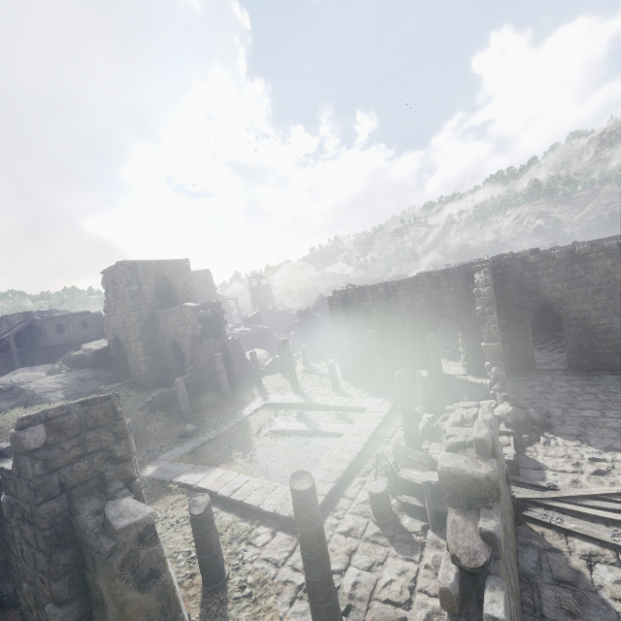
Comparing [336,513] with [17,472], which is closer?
[17,472]

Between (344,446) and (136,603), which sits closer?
(136,603)

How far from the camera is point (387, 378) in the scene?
73.4 ft

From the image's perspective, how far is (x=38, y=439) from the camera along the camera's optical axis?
425 centimetres

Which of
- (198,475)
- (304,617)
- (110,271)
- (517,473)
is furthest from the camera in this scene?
(110,271)

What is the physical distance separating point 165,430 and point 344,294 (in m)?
14.6

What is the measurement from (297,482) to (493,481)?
3.48 m

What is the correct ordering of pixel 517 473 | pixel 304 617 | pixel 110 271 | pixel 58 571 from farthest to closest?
pixel 110 271
pixel 517 473
pixel 304 617
pixel 58 571

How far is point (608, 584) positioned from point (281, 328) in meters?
53.7

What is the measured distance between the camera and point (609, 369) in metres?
16.2

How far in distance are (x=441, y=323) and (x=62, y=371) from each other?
3457 centimetres

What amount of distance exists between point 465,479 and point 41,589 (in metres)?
6.36

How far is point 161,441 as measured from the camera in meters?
17.0

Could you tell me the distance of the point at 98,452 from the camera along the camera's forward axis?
4.86 meters

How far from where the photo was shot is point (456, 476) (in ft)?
14.5

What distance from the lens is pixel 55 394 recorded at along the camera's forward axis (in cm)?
2419

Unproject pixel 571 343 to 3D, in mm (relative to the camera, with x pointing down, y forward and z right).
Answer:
(1765, 16859, 14146)

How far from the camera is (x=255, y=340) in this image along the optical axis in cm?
3947

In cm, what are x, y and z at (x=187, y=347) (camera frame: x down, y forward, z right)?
(284, 2359, -933)

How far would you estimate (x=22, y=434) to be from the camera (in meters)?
4.13

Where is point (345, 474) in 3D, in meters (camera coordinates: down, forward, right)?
(6.05, 11.43, 1.30)

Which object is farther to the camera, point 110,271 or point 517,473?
point 110,271

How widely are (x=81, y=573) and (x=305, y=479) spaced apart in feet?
11.9
